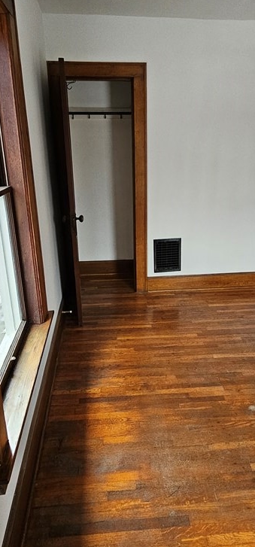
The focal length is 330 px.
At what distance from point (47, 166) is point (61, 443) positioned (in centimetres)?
174

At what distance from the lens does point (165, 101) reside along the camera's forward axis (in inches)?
107

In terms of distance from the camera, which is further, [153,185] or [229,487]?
[153,185]

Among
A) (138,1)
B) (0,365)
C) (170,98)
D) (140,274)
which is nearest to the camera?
(0,365)

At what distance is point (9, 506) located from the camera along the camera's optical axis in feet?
4.03

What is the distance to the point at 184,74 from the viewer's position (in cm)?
266

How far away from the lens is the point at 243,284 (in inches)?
133

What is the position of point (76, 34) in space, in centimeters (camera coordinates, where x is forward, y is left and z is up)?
(248, 41, 193)

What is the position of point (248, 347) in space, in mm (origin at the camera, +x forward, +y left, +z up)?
(2379, -868, -521)

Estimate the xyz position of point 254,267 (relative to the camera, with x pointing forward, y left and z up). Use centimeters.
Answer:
(336, -132, 8)

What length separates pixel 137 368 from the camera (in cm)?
222

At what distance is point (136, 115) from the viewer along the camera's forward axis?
2720 mm

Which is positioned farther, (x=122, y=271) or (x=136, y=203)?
(x=122, y=271)

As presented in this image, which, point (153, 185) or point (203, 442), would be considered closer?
point (203, 442)

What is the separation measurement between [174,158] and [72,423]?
2.25m

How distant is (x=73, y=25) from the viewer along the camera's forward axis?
2.45 meters

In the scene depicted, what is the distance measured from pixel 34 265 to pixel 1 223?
0.29 meters

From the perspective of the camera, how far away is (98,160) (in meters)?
3.35

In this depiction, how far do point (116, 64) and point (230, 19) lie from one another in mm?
1021

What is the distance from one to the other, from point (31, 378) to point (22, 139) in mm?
1095

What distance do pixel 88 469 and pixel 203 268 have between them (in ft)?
7.21

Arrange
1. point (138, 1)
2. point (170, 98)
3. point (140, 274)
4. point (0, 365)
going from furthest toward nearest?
point (140, 274)
point (170, 98)
point (138, 1)
point (0, 365)

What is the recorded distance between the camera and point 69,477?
1.54 m
